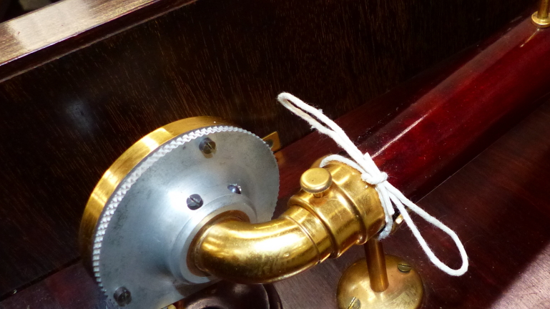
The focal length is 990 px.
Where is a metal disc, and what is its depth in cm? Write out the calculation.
Pixel: (177, 212)
Edge pixels: (101, 287), (253, 135)
Span in pixels = sqrt((253 - 101)**2 + (287 - 135)**2) = 215 px
Actual span ~ 9.2 cm
Depth = focal length * actual span / span in pixels = 990 * 9.2 / 215 = 42.4 cm
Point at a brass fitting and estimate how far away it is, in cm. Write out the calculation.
Pixel: (292, 232)
Edge pixels: (192, 269), (377, 198)
Span in pixels = sqrt((377 - 192)**2 + (269 - 198)**2) = 198 px
Actual span ~ 8.4 cm
Depth = focal length * actual span / span in pixels = 990 * 8.4 / 198 = 42.0 cm
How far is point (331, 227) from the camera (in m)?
0.417
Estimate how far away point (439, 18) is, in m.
0.581
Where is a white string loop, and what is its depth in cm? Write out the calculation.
Pixel: (375, 181)
Edge pixels: (287, 93), (465, 270)
Span in pixels = sqrt((465 - 287)**2 + (270 - 93)**2) = 251 px
Actual span ~ 11.0 cm
Depth = focal length * actual span / span in pixels = 990 * 11.0 / 251 = 43.4 cm
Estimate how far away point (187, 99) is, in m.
0.493
